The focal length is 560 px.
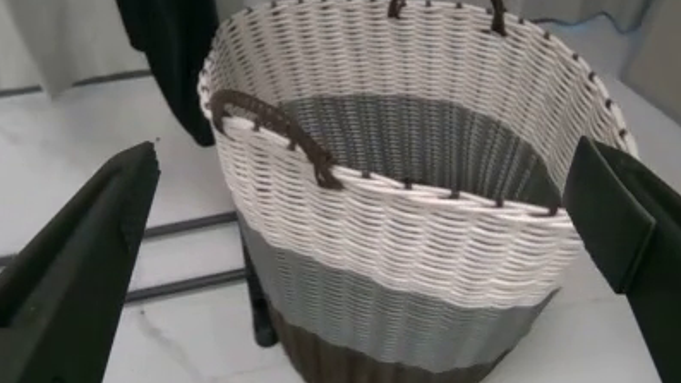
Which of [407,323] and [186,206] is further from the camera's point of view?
[186,206]

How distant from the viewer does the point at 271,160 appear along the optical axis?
0.508 metres

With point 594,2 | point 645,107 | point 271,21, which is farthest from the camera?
point 594,2

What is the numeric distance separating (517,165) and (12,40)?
4.184 feet

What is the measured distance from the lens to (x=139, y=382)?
839 mm

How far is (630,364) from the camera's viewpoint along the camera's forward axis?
835 mm

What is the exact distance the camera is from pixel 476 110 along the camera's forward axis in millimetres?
749

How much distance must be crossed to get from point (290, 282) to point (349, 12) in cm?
35.9

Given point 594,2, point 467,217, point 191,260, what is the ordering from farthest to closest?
point 594,2 → point 191,260 → point 467,217

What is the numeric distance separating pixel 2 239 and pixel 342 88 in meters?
0.734

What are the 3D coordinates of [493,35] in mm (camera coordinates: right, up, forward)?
(184, 188, 670)

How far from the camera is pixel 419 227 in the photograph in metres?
0.480

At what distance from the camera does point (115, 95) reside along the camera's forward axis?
141.3 cm

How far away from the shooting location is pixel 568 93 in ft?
1.978

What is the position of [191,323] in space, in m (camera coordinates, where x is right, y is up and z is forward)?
(-0.244, -0.216, 0.913)

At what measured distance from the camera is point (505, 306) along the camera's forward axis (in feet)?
1.783

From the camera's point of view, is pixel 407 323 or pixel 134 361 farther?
pixel 134 361

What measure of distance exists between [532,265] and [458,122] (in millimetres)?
333

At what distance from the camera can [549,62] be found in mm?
624

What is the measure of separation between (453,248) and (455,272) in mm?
34

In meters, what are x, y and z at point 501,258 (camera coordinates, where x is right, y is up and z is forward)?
(0.138, -0.057, 0.484)

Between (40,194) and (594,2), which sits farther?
(594,2)

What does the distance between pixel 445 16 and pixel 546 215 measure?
0.344 m
